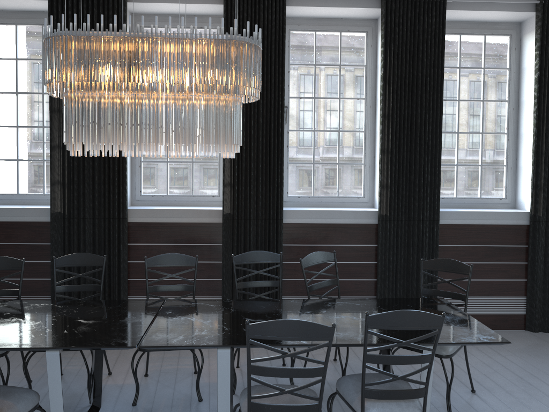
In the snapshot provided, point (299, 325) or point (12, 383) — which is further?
point (12, 383)

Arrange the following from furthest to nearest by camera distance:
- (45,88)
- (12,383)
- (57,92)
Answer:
1. (45,88)
2. (12,383)
3. (57,92)

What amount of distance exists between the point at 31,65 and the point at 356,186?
3606 millimetres

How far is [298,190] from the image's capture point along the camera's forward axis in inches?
199

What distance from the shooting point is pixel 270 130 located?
461 centimetres

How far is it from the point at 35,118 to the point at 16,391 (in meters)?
3.26

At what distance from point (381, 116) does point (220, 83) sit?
7.83ft

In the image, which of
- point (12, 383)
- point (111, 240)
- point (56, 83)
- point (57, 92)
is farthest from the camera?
point (111, 240)

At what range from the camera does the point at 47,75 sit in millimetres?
2666

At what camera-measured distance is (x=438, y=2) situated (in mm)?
4580

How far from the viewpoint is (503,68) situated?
5.07 m

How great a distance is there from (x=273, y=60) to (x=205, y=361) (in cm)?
279

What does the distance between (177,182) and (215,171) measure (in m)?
0.42

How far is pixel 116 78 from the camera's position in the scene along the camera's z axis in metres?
2.61

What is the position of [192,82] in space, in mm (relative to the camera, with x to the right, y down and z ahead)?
(-456, -580, 2635)

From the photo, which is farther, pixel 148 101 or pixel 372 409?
pixel 148 101

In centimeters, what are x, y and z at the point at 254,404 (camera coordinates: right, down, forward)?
(-9, 101, 221)

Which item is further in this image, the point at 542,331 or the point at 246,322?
the point at 542,331

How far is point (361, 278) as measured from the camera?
15.6 feet

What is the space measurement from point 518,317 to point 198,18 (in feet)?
14.7

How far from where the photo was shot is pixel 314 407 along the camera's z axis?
2226 mm

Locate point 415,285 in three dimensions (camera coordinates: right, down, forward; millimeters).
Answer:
(1391, 970, 4695)

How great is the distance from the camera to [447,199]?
5.10 metres
